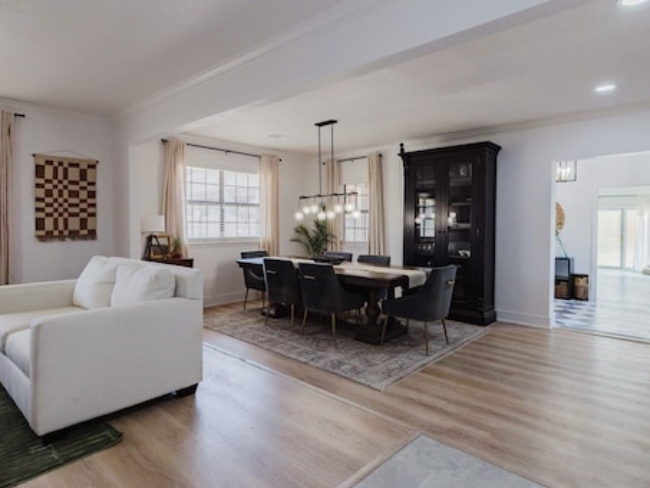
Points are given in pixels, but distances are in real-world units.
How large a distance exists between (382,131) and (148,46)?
3437 mm

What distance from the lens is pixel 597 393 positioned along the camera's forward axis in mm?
3185

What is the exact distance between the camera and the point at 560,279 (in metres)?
7.25

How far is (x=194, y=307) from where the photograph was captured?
2900 millimetres

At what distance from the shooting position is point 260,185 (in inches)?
265

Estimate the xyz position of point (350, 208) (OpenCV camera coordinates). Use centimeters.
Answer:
(32, -46, 506)

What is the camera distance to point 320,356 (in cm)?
382

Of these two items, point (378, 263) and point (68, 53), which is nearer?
point (68, 53)

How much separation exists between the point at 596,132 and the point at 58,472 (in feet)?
19.4

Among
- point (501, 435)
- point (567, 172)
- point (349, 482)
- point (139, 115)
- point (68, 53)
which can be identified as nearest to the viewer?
point (349, 482)

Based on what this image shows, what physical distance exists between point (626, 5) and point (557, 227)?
19.4ft

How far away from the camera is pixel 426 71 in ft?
10.9

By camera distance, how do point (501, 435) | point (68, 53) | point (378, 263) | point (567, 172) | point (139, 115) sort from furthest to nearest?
point (567, 172), point (378, 263), point (139, 115), point (68, 53), point (501, 435)

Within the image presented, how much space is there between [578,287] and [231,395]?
6604 mm

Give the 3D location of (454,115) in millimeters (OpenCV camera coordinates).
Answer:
(1560, -1577, 4822)

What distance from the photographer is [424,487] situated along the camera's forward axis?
2.00m

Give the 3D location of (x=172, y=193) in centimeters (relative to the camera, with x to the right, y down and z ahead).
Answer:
(-220, -74, 548)

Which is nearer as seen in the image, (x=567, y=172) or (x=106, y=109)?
(x=106, y=109)

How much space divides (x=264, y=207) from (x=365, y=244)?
6.33 ft

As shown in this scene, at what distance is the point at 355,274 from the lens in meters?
4.23

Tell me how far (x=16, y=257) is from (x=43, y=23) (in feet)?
9.61

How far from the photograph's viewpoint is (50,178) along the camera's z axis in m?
4.53

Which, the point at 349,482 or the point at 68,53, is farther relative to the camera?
the point at 68,53
